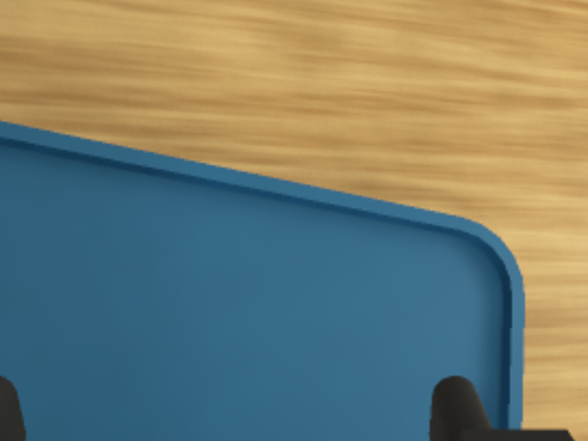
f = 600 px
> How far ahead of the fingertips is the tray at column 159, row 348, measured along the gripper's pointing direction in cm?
Along the tool axis, the tray sits beyond the tool tip by 7.9 centimeters.
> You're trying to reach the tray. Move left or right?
To bring the tool in line with the tray, nudge it left.
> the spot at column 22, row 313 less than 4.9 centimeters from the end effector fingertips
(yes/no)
No
